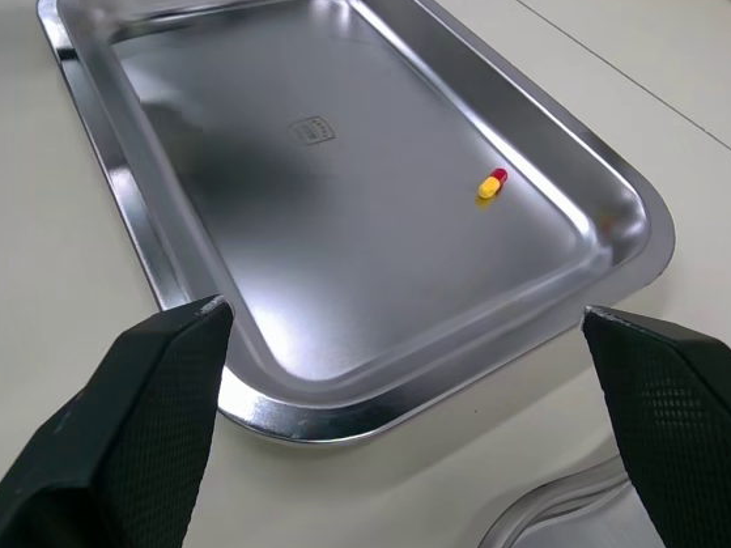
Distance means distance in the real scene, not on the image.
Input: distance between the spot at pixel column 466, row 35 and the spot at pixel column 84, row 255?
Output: 224 millimeters
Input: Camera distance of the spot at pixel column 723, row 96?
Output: 316 millimeters
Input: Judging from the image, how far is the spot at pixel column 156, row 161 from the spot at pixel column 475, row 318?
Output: 159 millimeters
